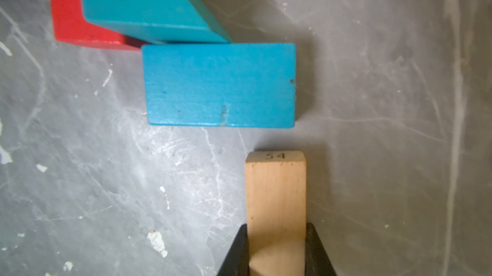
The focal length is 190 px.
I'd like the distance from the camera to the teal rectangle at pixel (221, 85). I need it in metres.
Approximately 0.074 m

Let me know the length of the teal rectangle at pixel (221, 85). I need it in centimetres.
Approximately 5.9 cm

